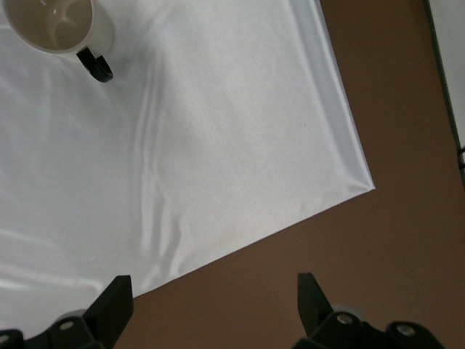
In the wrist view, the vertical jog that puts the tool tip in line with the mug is 231 mm up.
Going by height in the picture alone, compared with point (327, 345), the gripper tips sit higher.
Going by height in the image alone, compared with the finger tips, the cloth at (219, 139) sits higher.
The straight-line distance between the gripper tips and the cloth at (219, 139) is 298 mm.
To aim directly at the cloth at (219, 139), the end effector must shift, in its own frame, up.
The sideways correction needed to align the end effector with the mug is 207 mm to the left.
